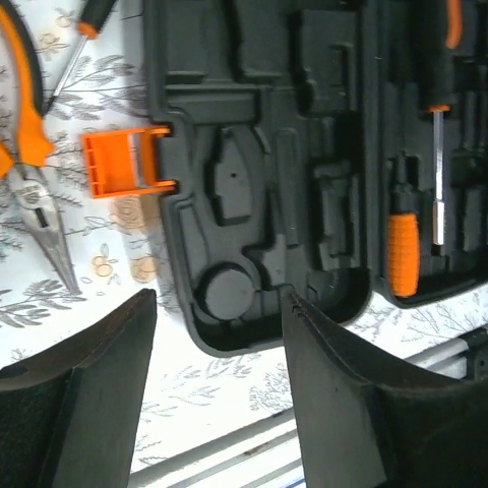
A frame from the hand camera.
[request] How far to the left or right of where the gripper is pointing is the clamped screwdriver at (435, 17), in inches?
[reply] 5.9 to the right
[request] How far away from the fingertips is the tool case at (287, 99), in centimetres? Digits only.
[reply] 16.7
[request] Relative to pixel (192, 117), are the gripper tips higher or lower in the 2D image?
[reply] Lower
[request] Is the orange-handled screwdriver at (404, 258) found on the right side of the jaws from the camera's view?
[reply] Yes
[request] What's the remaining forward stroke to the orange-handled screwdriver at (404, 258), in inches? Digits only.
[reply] 3.9
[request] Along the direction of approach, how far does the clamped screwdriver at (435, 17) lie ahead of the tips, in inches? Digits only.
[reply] 8.5
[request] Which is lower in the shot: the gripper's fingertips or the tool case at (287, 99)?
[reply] The gripper's fingertips
